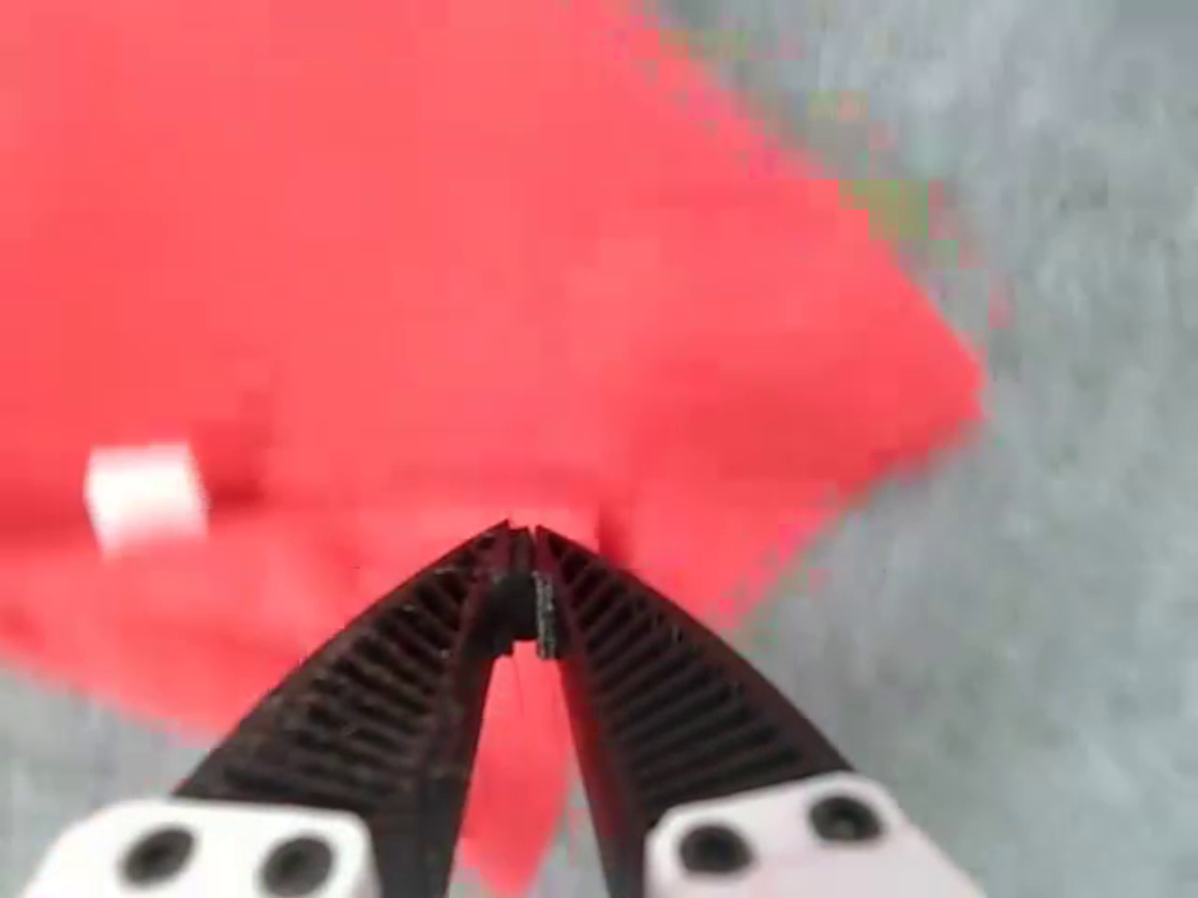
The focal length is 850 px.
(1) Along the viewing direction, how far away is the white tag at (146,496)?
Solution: 170mm
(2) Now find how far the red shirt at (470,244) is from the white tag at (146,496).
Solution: 82mm
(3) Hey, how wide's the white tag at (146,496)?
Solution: 23mm
